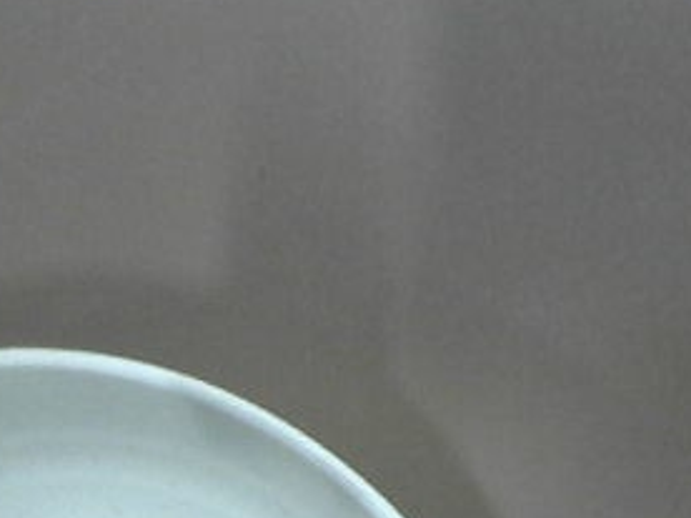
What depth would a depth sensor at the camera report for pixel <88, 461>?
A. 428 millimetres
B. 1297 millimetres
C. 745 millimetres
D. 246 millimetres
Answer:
D
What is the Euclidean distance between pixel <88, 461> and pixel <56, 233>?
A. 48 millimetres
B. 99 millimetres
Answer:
A
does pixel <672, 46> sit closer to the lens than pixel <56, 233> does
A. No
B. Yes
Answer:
B
